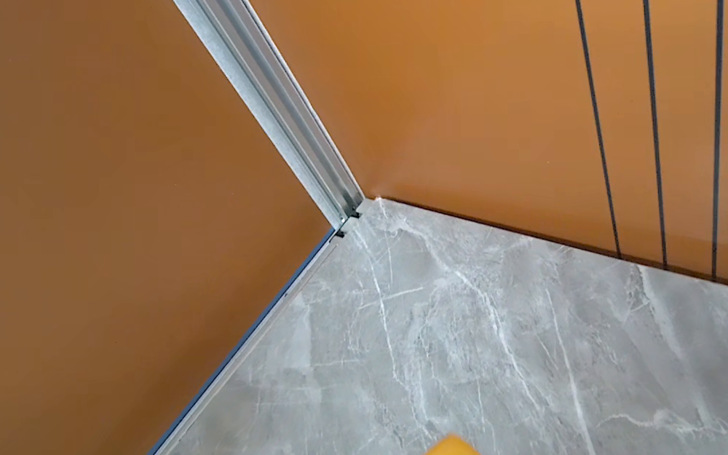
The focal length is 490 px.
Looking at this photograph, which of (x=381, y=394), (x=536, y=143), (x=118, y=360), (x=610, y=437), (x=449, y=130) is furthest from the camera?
(x=118, y=360)

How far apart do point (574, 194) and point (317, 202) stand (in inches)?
12.82

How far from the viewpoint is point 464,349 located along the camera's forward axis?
38.1cm

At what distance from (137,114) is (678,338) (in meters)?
0.470

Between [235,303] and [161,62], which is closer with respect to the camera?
[161,62]

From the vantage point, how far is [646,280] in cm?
33.6

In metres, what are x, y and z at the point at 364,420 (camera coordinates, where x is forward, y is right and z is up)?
(0.384, 0.003, -0.140)

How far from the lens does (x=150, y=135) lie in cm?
48.2

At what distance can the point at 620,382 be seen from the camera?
30.1 cm

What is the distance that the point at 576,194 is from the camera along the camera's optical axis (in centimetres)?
36.7

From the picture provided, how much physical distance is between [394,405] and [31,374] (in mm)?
303

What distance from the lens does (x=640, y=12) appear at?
243 mm

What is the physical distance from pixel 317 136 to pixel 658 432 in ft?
1.392

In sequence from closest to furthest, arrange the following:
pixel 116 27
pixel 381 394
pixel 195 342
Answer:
pixel 381 394 < pixel 116 27 < pixel 195 342

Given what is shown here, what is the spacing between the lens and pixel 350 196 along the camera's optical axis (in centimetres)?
60.7

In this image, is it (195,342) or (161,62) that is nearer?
(161,62)

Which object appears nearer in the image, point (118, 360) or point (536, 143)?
point (536, 143)

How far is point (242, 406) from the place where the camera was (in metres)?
0.457

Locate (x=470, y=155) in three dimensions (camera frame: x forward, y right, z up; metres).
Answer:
(0.421, 0.096, 0.059)

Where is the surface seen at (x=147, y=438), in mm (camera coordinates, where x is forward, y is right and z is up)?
(522, -207, -195)

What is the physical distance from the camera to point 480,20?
0.318 meters

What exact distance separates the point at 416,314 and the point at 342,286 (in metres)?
0.099

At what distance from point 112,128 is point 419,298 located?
0.296 m
